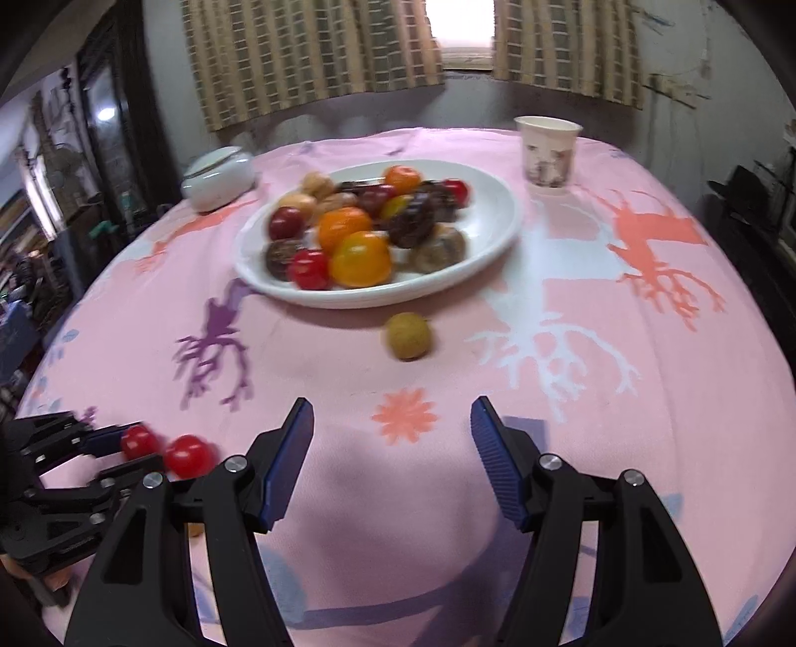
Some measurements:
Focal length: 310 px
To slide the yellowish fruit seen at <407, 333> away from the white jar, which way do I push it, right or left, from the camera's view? right
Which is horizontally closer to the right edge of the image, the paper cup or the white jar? the paper cup
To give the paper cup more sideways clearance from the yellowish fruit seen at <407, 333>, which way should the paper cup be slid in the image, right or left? right
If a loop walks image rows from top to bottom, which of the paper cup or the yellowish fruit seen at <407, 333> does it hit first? the paper cup
